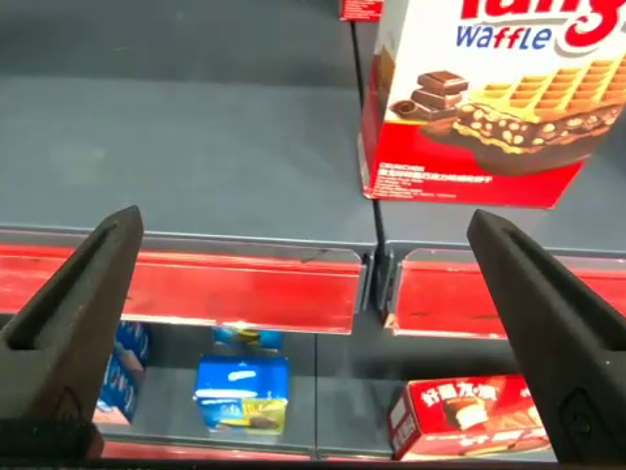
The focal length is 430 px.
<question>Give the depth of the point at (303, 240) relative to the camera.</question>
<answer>22.0 centimeters</answer>
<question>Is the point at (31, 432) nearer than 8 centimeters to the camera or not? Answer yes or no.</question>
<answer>yes</answer>
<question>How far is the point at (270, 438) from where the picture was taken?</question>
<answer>56.2 centimeters</answer>
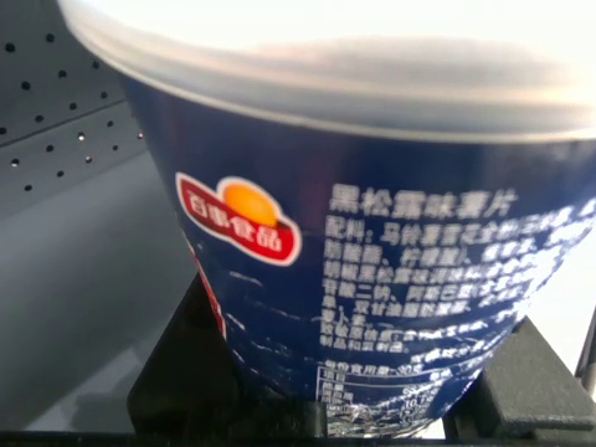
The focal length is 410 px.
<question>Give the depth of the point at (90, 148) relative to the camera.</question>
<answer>32.2 centimeters</answer>
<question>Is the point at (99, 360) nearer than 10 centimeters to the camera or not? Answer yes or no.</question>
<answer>no</answer>
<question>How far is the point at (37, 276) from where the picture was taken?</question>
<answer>25.6 centimeters</answer>
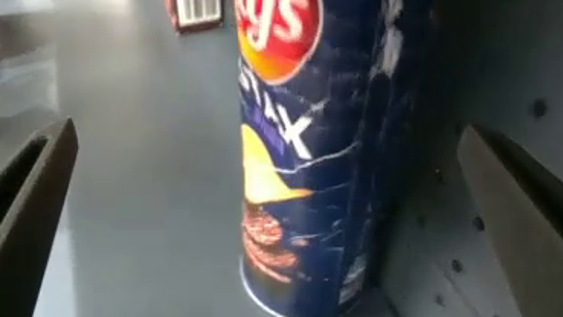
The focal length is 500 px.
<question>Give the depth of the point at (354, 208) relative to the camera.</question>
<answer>19.4 centimeters</answer>
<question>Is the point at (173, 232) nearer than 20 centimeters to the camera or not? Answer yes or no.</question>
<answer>no</answer>
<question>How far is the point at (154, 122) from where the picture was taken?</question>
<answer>36.3 centimeters</answer>
